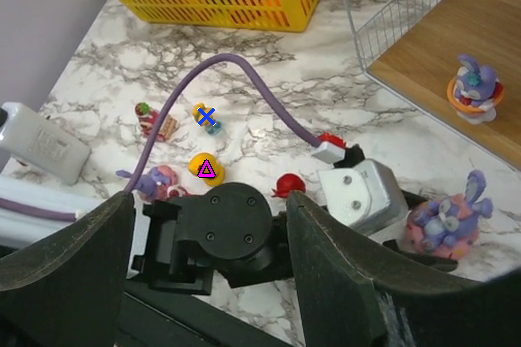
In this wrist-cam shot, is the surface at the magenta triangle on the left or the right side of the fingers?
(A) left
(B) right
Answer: A
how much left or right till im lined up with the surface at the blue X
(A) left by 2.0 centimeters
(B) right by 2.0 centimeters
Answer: A
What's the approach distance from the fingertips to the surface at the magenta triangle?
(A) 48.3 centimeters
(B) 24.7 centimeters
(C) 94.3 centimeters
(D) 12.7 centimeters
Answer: B
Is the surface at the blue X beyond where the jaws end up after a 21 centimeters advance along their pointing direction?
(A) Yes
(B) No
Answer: A
